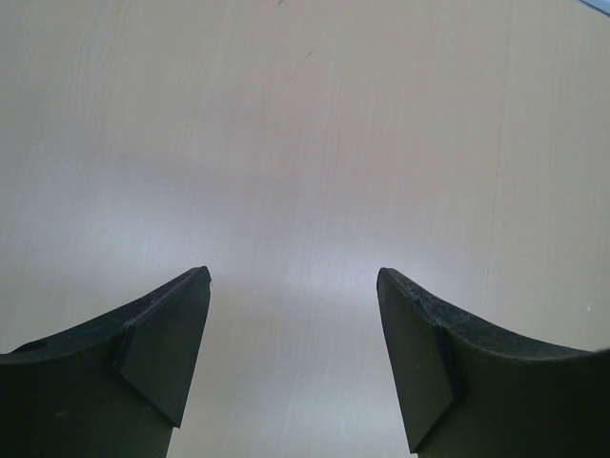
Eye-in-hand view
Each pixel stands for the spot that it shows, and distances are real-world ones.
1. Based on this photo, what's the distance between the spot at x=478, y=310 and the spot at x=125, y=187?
33.1 centimeters.
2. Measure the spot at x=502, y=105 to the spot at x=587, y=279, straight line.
21.3 centimeters.
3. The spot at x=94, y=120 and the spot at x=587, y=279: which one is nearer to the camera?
The spot at x=94, y=120.
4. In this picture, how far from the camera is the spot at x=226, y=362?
28.4 centimeters.
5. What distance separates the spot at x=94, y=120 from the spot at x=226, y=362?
20.7 centimeters.
